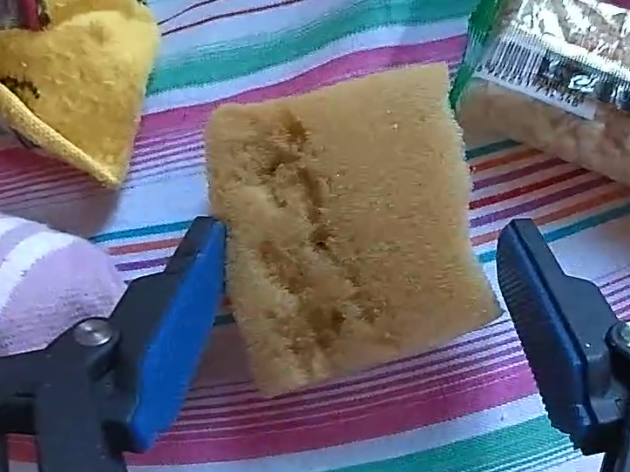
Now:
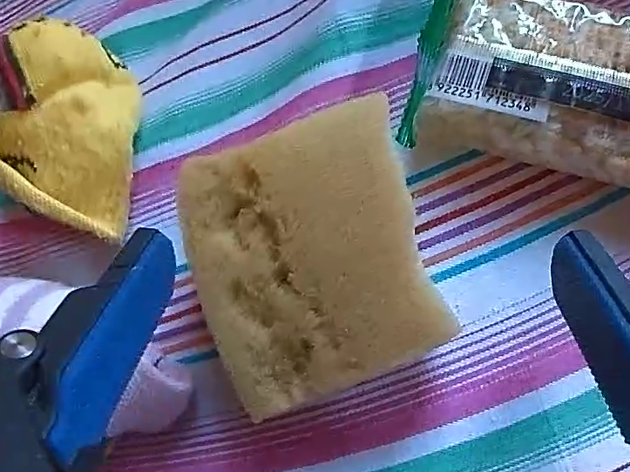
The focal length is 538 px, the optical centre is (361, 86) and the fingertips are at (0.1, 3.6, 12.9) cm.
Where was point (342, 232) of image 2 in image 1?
[391, 199]
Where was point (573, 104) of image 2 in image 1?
[619, 106]
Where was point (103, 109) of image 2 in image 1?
[121, 41]
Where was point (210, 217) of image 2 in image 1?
[243, 169]
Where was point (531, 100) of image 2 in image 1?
[579, 96]
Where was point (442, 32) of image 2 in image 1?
[492, 17]
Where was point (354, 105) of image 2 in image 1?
[410, 73]
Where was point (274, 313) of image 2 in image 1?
[305, 278]
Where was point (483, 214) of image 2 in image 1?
[514, 205]
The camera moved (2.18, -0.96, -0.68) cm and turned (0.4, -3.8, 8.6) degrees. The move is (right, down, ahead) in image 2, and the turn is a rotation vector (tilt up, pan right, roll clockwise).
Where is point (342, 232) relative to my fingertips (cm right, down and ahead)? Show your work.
Match in image 1: (391, 199)
Lens distortion: small
Without the rotation = (391, 199) rotated by (-0.4, 3.8, -8.6) degrees = (444, 195)
Parallax in x = 444 - 342 = 102 px
Pixels from centre = 444 - 361 = 83 px
Depth = (focal length * move right - pixels from centre * move ahead) / parallax = (538 * 2.18 - 83 * (-0.68)) / 102 = (1172.84 - (-56.44)) / 102 = 1229.28 / 102 = 12.1 cm
Right of the camera = (x - centre x) * depth / focal length = (342 - 361) * 12.1 / 538 = -0.4 cm
Down from the camera = (y - centre y) * depth / focal length = (232 - 86) * 12.1 / 538 = 3.3 cm
Offset = (right, down, depth) - fingertips = (-0.4, 3.3, 12.1) - (0.1, 3.6, 12.9) = (-0.5, -0.3, -0.8) cm
Between the fingers? yes
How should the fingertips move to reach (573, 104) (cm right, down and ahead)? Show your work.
Match in image 1: (619, 106)
Lens distortion: too large to triangulate
Depth by eye ≈ 13.3 cm
Right of the camera ≈ 5.5 cm
Down from the camera ≈ 0.5 cm
Offset = (right, down, depth) - fingertips = (5.5, 0.5, 13.3) - (0.1, 3.6, 12.9) = (5.4, -3.1, 0.4) cm
Between the fingers? no
